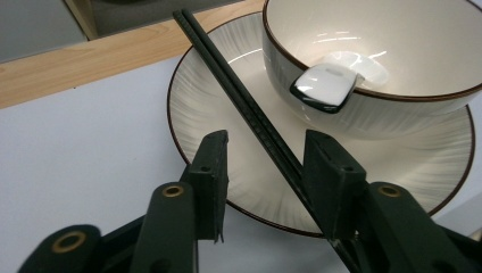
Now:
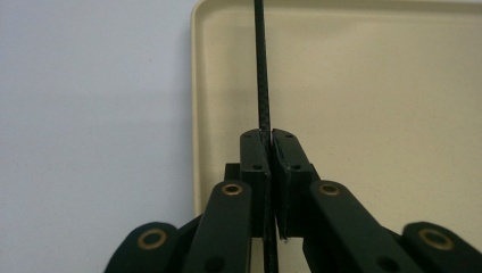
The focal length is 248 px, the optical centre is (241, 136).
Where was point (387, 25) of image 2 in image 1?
out of view
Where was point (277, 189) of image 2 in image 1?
on the gripper
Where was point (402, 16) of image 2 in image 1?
out of view
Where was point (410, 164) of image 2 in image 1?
out of view
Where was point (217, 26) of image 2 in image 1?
out of view
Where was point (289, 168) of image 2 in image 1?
on the gripper
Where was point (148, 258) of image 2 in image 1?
on the gripper
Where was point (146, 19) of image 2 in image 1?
out of view
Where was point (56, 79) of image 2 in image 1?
out of view
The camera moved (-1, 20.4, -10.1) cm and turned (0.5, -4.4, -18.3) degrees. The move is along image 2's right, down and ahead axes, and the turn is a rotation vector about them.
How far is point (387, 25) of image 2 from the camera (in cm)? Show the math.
Same point in image 1: out of view, so can't triangulate
Depth ≈ 21.3 cm
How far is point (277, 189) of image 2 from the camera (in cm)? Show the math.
Same point in image 1: it moves with the camera, so can't triangulate
Depth ≈ 8.5 cm
